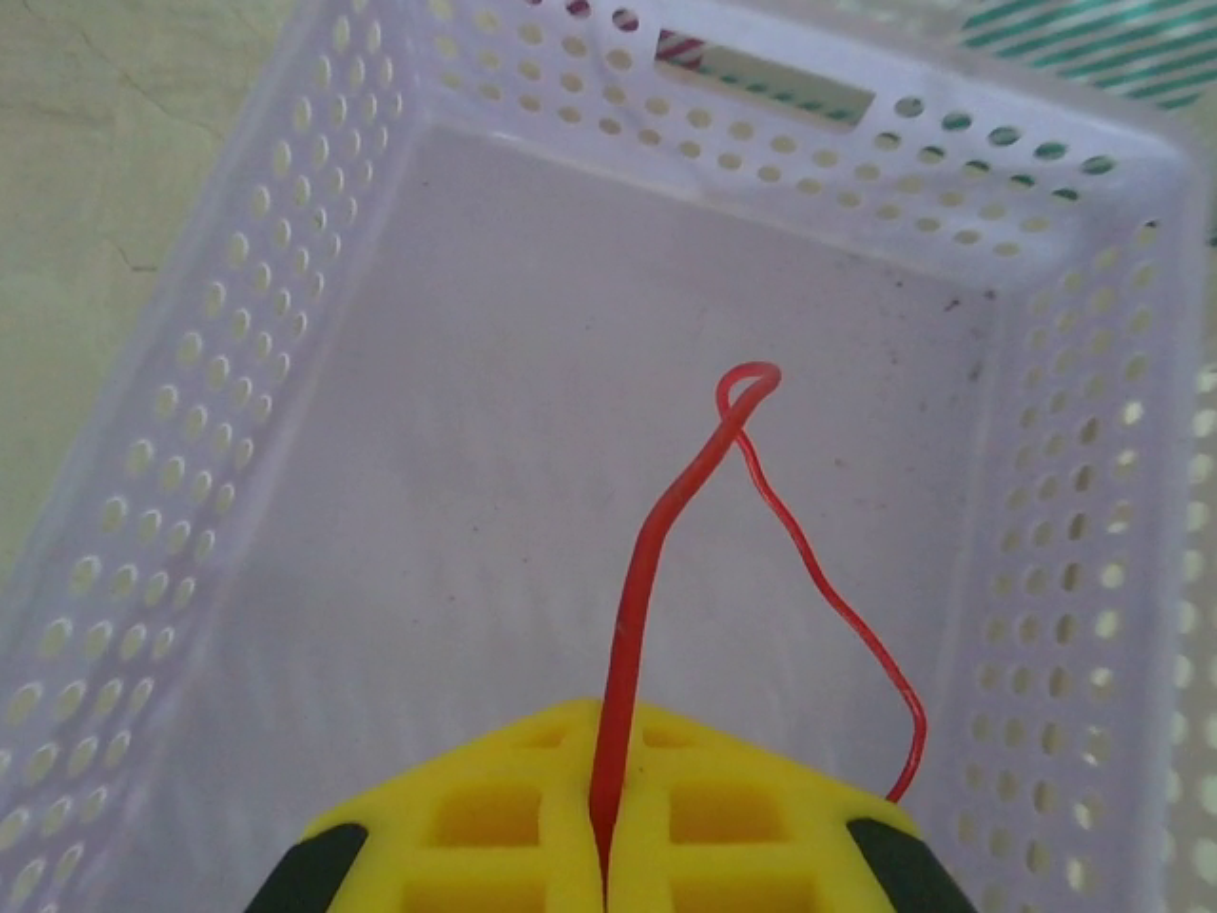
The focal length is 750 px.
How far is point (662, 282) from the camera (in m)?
0.273
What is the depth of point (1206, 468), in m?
0.202
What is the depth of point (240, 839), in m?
0.218
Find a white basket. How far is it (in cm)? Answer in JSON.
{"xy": [487, 242], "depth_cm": 27.1}
